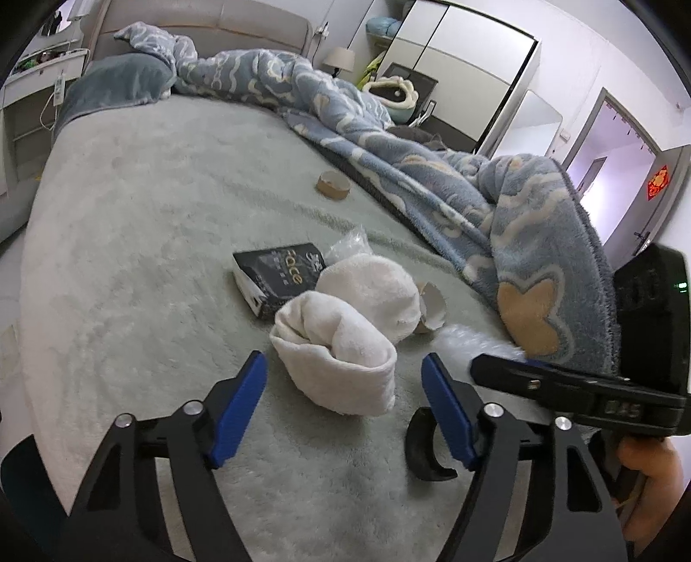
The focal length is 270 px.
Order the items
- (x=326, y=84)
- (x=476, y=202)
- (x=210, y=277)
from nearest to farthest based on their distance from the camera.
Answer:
1. (x=210, y=277)
2. (x=476, y=202)
3. (x=326, y=84)

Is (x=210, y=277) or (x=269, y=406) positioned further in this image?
(x=210, y=277)

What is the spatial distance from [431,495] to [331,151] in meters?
0.533

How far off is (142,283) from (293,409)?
13.8 centimetres

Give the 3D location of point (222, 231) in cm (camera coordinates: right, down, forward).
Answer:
(-11.1, -5.0, 22.1)

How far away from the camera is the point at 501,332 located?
0.271 metres

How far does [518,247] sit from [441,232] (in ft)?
0.378

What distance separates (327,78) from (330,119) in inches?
7.89

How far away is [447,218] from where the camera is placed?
0.349m

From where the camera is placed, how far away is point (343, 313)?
123mm

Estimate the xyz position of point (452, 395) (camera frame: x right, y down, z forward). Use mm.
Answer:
(38, 38, 83)

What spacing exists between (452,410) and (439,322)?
0.151m

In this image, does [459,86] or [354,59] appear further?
[354,59]

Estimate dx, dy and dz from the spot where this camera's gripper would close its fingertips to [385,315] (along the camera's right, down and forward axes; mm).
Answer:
(24, -18, 19)

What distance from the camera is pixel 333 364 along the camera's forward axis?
11.3cm

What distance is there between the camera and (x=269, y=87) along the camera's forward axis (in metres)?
0.611

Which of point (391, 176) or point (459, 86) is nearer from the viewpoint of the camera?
point (391, 176)

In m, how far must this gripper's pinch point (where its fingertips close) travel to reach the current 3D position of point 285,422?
0.052

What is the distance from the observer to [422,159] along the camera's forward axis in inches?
15.55

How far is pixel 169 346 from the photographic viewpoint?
0.133m

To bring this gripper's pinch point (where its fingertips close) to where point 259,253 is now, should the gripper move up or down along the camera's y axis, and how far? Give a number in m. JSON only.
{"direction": "up", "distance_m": 0.059}

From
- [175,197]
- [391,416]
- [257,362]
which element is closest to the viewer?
[257,362]

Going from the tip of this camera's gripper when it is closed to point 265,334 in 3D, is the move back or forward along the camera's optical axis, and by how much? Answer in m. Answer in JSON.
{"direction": "forward", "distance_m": 0.037}

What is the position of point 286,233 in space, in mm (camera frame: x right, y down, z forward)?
(-56, -53, 255)

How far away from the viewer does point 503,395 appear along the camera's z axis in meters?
0.202

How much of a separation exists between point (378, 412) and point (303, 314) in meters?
0.064

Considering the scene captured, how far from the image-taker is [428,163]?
1.278 feet
